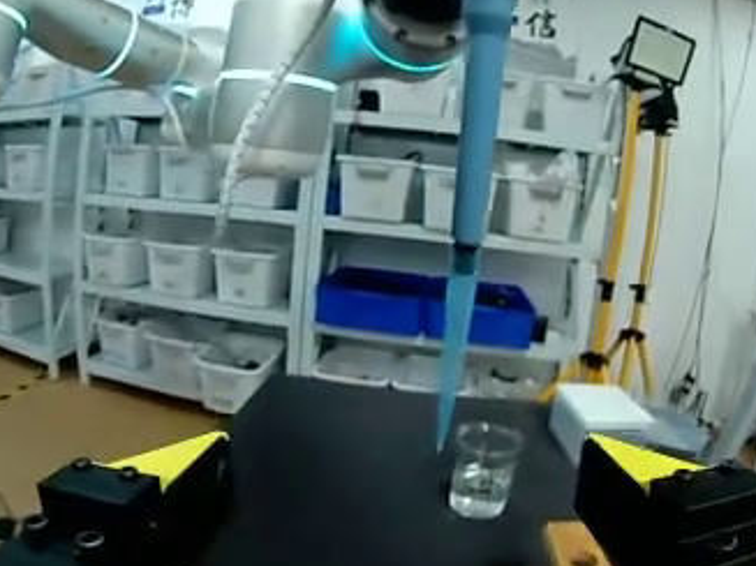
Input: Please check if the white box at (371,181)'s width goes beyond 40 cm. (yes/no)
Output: No
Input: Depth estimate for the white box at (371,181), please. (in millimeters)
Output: About 1791 mm
